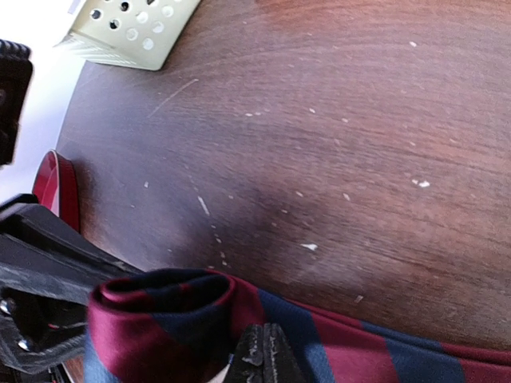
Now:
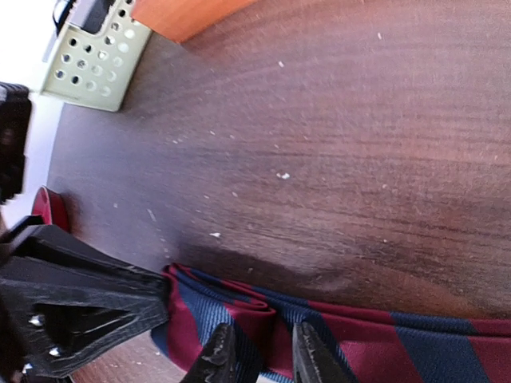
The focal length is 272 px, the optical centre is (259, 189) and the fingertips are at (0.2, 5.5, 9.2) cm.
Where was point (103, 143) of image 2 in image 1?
[134, 106]
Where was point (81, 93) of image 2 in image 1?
[117, 41]
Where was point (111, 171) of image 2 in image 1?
[143, 141]
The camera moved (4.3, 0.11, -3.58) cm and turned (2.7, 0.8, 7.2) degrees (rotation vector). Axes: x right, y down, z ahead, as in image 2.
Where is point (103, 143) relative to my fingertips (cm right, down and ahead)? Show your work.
Same point in image 1: (134, 106)
Lens distortion: too large to triangulate
Depth ≈ 24.5 cm
Right of the camera ≈ -16.0 cm
Down from the camera ≈ -4.8 cm
From the fingertips = (right, down, depth) − fingertips = (-16.0, -4.8, 24.5) − (0.2, 5.5, 9.2) = (-16.2, -10.3, 15.3) cm
Is that point where the fingertips would close? no
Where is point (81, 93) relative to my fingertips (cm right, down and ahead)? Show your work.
Same point in image 1: (117, 41)
Lens distortion: too large to triangulate
Depth ≈ 19.2 cm
Right of the camera ≈ -15.6 cm
Down from the camera ≈ -8.4 cm
From the fingertips = (right, down, depth) − fingertips = (-15.6, -8.4, 19.2) − (0.2, 5.5, 9.2) = (-15.8, -13.9, 10.0) cm
Is that point where the fingertips would close? no
